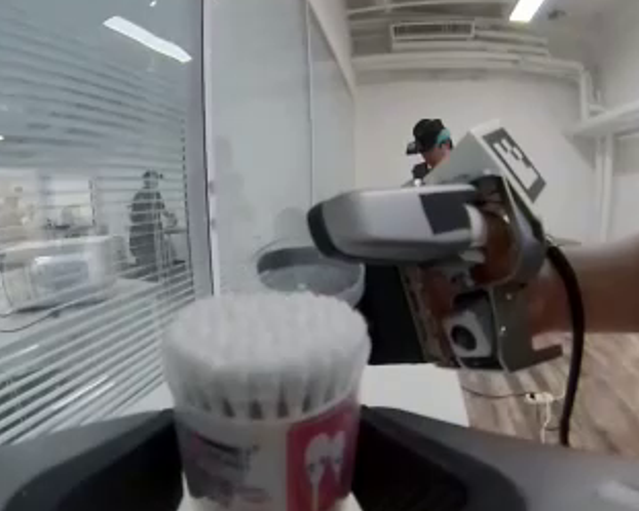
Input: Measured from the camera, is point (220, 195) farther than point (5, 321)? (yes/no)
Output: Yes.
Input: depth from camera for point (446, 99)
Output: 3.51 meters.
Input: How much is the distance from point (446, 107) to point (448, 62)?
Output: 0.53 meters.
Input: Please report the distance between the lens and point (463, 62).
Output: 3.15 meters.
